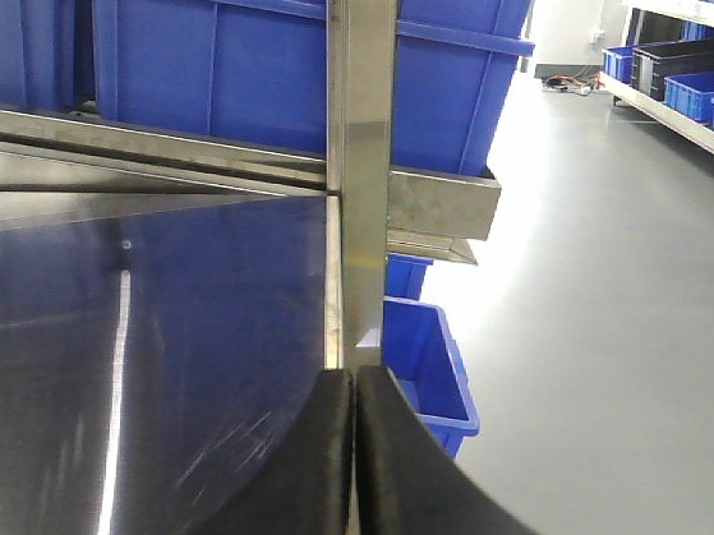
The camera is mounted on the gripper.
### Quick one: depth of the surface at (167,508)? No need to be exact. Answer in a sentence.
It's 285 mm away.

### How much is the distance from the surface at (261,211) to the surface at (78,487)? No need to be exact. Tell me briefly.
About 345 mm, straight-line.

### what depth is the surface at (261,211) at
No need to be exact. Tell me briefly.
601 mm.

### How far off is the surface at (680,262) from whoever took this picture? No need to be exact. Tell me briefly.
Depth: 2263 mm.

